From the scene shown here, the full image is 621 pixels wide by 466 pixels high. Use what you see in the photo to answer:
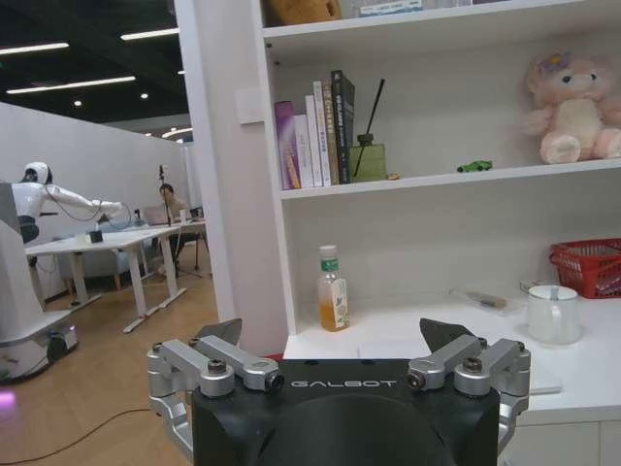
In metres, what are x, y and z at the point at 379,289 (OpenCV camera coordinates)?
(0.200, 0.153, 1.123)

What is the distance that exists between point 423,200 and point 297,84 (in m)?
0.472

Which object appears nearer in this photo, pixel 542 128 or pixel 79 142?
pixel 542 128

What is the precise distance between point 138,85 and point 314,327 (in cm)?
611.8

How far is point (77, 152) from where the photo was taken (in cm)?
455.7

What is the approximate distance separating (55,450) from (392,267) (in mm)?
1787

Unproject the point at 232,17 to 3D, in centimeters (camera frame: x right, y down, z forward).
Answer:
(-21.5, -59.7, 102.9)

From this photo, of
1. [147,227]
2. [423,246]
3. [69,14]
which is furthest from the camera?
[69,14]

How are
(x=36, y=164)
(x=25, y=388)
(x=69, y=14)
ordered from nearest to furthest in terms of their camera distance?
(x=25, y=388), (x=36, y=164), (x=69, y=14)

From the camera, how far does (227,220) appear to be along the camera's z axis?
44.01 inches

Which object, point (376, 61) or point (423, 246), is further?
point (423, 246)

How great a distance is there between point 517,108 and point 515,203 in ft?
0.845

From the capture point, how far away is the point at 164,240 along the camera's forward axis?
3836 millimetres

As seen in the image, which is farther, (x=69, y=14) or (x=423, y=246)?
(x=69, y=14)

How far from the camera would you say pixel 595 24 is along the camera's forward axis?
3.008ft

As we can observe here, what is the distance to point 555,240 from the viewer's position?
3.542ft

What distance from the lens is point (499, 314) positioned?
907 millimetres

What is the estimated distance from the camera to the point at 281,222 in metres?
0.860

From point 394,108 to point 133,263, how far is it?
284.1 centimetres

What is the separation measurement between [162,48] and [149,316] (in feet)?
15.487

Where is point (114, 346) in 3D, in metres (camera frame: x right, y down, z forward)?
(-1.493, 0.818, 2.867)

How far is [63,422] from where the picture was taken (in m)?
1.954

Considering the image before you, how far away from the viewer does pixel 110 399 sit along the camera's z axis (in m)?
2.134
